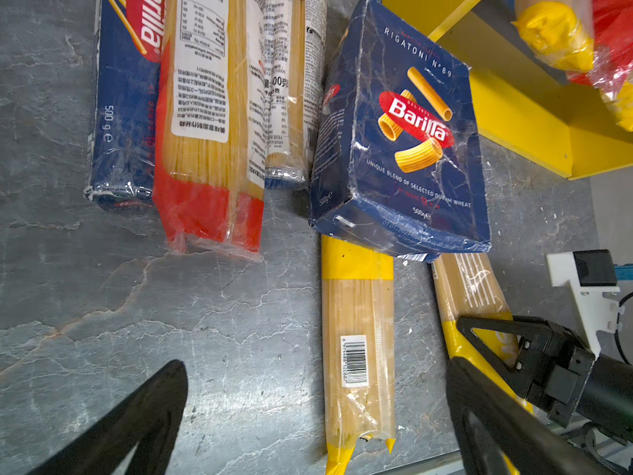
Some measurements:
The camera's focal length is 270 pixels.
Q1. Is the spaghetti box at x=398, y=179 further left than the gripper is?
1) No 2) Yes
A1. 1

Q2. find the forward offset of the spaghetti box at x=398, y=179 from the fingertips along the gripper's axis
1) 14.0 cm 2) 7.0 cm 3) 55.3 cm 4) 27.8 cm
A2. 1

